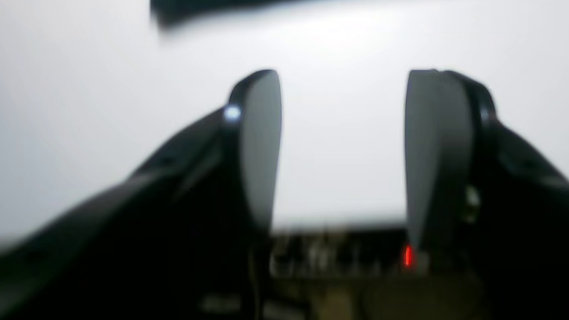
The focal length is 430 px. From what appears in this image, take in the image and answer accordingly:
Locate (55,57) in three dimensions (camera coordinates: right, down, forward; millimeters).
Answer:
(-122, -56, 245)

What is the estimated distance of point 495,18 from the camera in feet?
0.58

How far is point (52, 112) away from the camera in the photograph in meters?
0.24

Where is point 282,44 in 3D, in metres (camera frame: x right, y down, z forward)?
(0.000, -0.056, 0.206)

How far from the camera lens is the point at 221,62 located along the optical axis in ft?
0.71

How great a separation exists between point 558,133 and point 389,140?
0.238ft

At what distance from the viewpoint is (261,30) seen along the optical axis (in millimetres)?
210

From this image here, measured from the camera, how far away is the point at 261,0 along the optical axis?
210mm

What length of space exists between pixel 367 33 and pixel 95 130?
0.484 feet

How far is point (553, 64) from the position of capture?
167 millimetres

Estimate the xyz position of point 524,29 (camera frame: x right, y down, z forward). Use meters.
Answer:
(0.107, -0.058, 0.172)

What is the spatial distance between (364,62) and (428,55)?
29 millimetres

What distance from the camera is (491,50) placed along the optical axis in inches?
6.92

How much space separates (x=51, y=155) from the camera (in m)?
0.24

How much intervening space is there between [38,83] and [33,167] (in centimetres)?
4.5

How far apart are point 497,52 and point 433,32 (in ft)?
0.10

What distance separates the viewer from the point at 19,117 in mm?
249

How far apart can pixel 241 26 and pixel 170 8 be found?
0.04 meters
